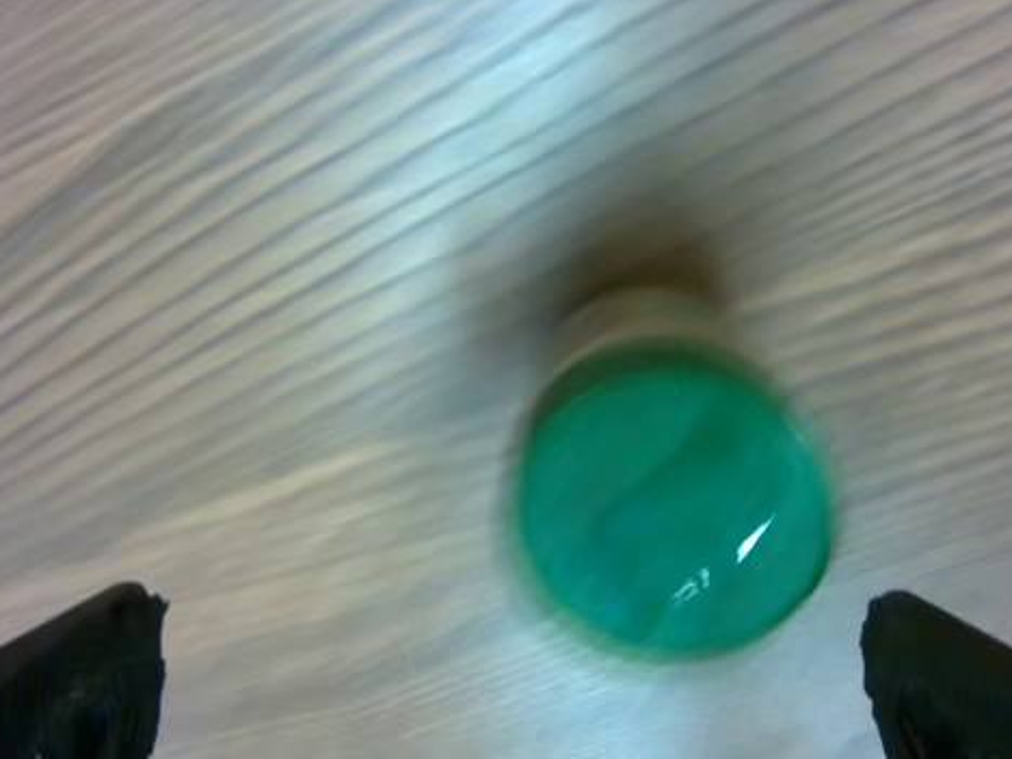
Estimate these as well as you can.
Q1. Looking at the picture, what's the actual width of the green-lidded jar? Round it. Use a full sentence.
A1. The green-lidded jar measures 0.06 m across.

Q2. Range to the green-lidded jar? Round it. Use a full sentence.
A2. Looking through the camera, the green-lidded jar is about 0.14 m away.

